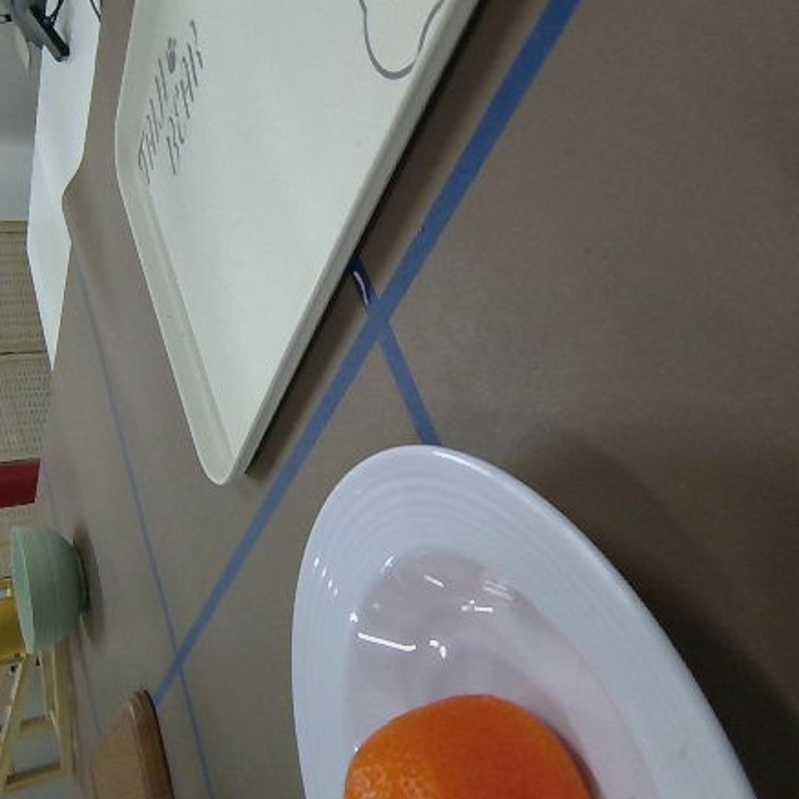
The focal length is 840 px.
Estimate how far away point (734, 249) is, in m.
0.178
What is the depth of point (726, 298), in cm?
18.1
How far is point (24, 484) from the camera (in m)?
1.270
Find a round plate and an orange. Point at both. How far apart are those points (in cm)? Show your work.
Round plate: at (447, 584), depth ≈ 24.6 cm
Orange: at (467, 767), depth ≈ 20.4 cm
Gap in the image plane ≈ 3.5 cm
Depth gap = 24.6 - 20.4 = 4.2 cm
Distance = √(gap in the image plane² + depth gap²) = √(3.5² + 4.2²) = 5.5 cm
